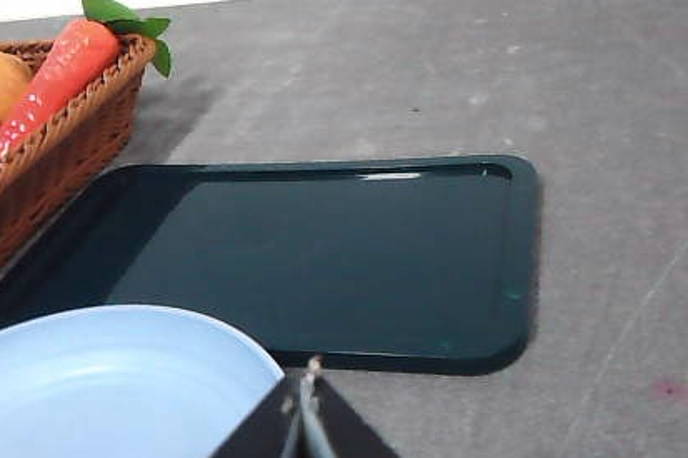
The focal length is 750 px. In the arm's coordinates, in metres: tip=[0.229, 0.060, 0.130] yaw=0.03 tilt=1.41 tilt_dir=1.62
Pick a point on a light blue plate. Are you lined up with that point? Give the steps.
Light blue plate: at (49, 428)
Going straight down, the gripper lands: below the picture
Error right in the picture ≈ -0.116 m
Error up in the picture ≈ 0.129 m
Picture right, in the arm's axes = (cos(yaw), sin(yaw)) = (cos(0.03), sin(0.03)) = (1.000, 0.030)
Picture up, in the arm's axes = (-sin(yaw), cos(yaw)) = (-0.030, 1.000)
Move = error right × picture right + error up × picture up = -0.116 × (1.000, 0.030) + 0.129 × (-0.030, 1.000) = (-0.120, 0.126) m
Target = tip + move = (0.229, 0.060) + (-0.120, 0.126) = (0.109, 0.186) m
Length of the move = √((-0.120)² + 0.126²) = 0.174 m
Lined up (within 0.02 m)? 0.174 ≥ 0.02, so no
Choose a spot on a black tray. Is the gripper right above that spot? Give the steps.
Black tray: at (375, 265)
Going straight down, the gripper lands: below the picture
Error right in the picture ≈ 0.020 m
Error up in the picture ≈ 0.210 m
Picture right, in the arm's axes = (cos(yaw), sin(yaw)) = (cos(0.03), sin(0.03)) = (1.000, 0.030)
Picture up, in the arm's axes = (-sin(yaw), cos(yaw)) = (-0.030, 1.000)
Move = error right × picture right + error up × picture up = 0.020 × (1.000, 0.030) + 0.210 × (-0.030, 1.000) = (0.014, 0.211) m
Target = tip + move = (0.229, 0.060) + (0.014, 0.211) = (0.243, 0.271) m
Length of the move = √(0.014² + 0.211²) = 0.211 m
Lined up (within 0.02 m)? 0.211 ≥ 0.02, so no
